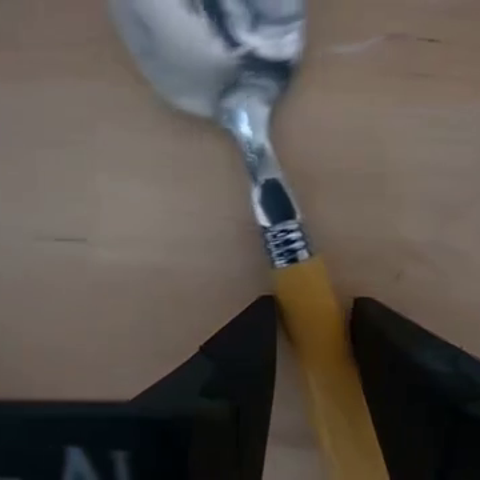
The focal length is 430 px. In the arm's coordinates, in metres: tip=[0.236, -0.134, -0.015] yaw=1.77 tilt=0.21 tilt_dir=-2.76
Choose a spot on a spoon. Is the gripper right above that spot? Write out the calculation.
Spoon: at (251, 80)
Spot straight below the gripper: (321, 319)
Offset right in the image: about -0.016 m
Offset up in the image: about 0.057 m
Image right, in the arm's axes = (cos(yaw), sin(yaw)) = (cos(1.77), sin(1.77)) = (-0.198, 0.980)
Image up, in the arm's axes = (-sin(yaw), cos(yaw)) = (-0.980, -0.198)
Move = offset right * image right + offset up * image up = -0.016 * (-0.198, 0.980) + 0.057 * (-0.980, -0.198) = (-0.053, -0.027) m
Target = tip + move = (0.236, -0.134) + (-0.053, -0.027) = (0.183, -0.161) m
Length of the move = sqrt((-0.053)^2 + (-0.027)^2) = 0.059 m
Lined up (within 0.02 m)? 0.059 >= 0.02, so no
